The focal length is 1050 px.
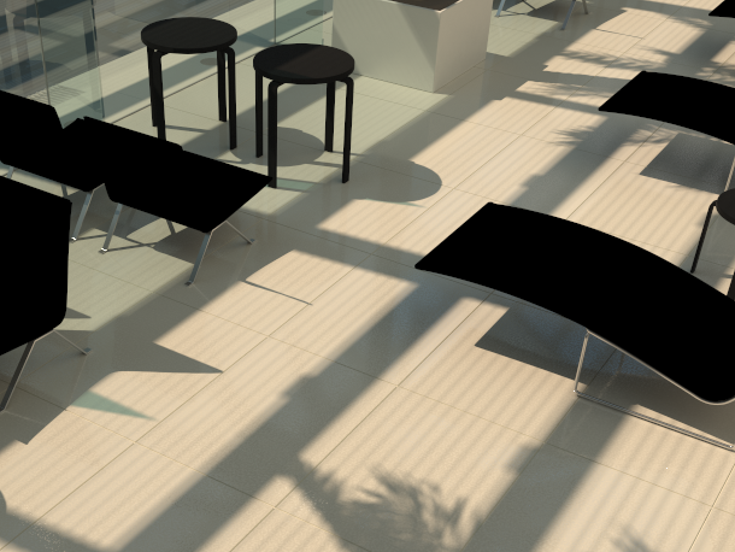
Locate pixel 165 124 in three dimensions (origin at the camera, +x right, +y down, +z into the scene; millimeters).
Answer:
(-1559, -1148, 8293)

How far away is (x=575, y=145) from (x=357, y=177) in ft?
5.84

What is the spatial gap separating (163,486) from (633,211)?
405 centimetres

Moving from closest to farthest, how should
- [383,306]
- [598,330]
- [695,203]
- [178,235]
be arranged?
[598,330] < [383,306] < [178,235] < [695,203]

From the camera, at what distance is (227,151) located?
7.92 meters

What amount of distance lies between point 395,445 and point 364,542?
2.30 ft

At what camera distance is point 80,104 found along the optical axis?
7463mm

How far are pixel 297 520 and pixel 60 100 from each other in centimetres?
420

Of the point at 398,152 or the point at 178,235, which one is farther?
the point at 398,152

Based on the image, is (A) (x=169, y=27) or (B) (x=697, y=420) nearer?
(B) (x=697, y=420)

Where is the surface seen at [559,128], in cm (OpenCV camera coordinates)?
(148, -111, 857)

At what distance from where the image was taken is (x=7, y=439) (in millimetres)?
4922

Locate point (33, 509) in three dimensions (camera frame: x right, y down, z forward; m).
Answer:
(-1.49, 1.03, 4.51)

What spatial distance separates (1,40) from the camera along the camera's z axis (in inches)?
279

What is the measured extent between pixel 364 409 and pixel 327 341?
64cm

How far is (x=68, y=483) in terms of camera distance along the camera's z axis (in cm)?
467

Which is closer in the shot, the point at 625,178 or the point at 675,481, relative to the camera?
the point at 675,481

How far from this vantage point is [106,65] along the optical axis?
805 cm

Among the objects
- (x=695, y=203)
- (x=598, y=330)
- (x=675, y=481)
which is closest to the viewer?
(x=675, y=481)

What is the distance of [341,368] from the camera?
5.60m

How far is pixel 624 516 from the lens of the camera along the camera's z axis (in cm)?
471

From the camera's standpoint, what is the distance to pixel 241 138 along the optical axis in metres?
8.14

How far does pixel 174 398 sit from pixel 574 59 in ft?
19.6
